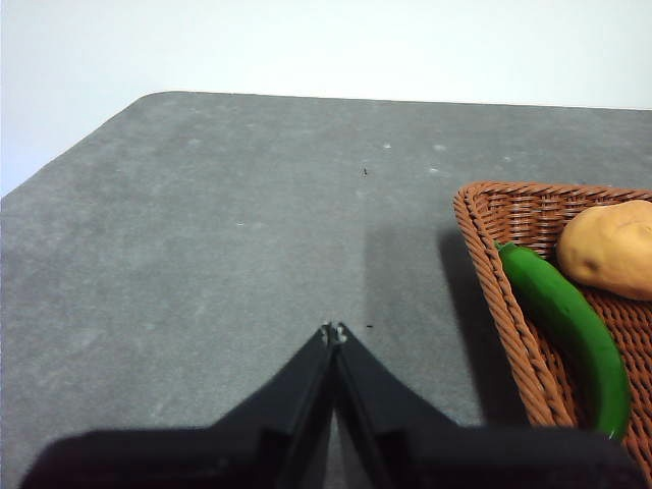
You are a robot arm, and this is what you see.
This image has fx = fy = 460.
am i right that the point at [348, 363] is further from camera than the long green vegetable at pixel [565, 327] no
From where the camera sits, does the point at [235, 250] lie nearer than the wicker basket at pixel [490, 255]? no
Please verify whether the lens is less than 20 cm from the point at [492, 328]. no
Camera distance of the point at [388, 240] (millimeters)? 397 mm
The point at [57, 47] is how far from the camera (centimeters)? 70.1 cm
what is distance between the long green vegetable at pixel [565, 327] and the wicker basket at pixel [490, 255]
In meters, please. 0.057 m
